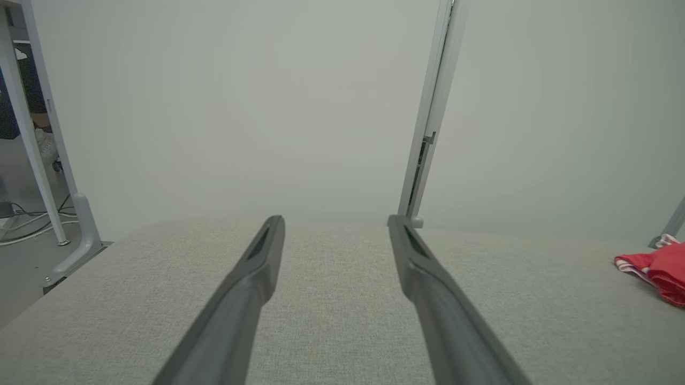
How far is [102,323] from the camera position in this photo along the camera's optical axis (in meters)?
0.236

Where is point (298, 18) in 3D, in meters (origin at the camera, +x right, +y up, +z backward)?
(-0.100, 0.393, -0.604)

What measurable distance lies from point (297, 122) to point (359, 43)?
0.247 metres

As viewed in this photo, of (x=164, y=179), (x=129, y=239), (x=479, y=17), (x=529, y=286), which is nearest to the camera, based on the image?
(x=529, y=286)

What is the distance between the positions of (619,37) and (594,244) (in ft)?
1.878

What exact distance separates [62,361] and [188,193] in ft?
1.999

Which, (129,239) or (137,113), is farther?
(137,113)

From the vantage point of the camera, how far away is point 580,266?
0.392m

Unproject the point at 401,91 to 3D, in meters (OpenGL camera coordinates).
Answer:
(0.154, 0.249, -0.679)

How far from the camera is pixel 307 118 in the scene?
69.0cm

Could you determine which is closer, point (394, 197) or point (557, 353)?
point (557, 353)

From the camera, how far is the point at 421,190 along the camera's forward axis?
2.585 feet

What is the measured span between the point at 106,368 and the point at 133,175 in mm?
678

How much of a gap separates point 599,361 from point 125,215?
104.5 centimetres

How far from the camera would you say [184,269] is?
317mm

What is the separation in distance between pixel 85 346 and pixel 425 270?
30.0 centimetres

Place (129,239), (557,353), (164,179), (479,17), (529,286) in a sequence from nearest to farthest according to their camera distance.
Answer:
(557,353) → (529,286) → (129,239) → (479,17) → (164,179)

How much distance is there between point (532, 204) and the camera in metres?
0.814

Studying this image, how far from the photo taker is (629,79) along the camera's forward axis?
67.5cm

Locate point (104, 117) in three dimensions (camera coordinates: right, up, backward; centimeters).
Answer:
(-60.6, 18.0, -64.9)

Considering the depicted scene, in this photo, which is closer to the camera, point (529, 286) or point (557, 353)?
point (557, 353)

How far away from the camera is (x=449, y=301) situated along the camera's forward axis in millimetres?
66

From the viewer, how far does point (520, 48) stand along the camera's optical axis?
2.128 feet
